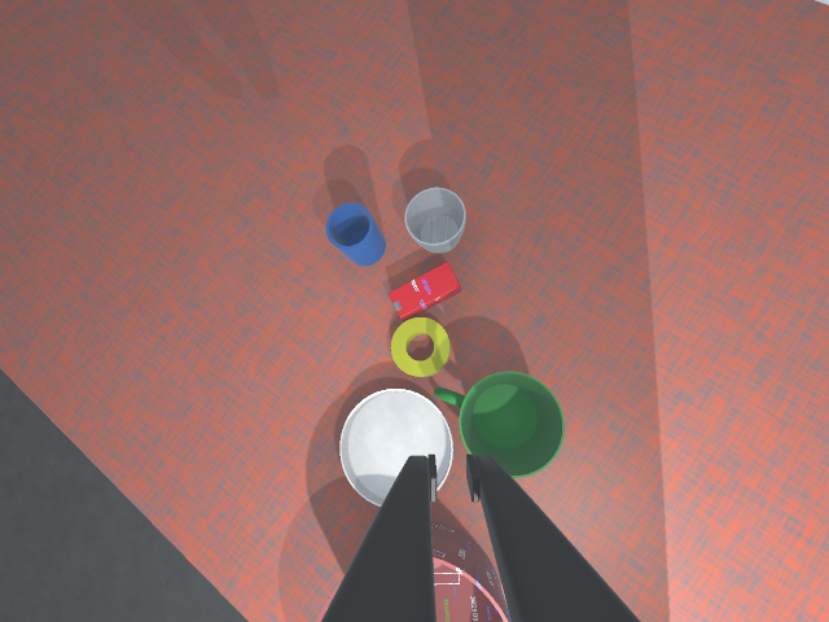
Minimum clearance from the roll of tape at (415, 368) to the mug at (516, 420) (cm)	2.6 cm
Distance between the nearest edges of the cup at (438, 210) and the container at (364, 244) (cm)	3.3 cm
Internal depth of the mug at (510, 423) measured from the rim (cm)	10.0 cm
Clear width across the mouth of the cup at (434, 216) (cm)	6.2 cm
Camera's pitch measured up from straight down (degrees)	14 deg
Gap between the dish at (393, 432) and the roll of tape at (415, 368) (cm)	1.6 cm
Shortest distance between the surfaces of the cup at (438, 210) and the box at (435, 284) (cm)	1.3 cm
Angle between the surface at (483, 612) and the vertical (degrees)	90 deg
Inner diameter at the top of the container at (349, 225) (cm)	4.6 cm
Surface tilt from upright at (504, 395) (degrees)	90 deg
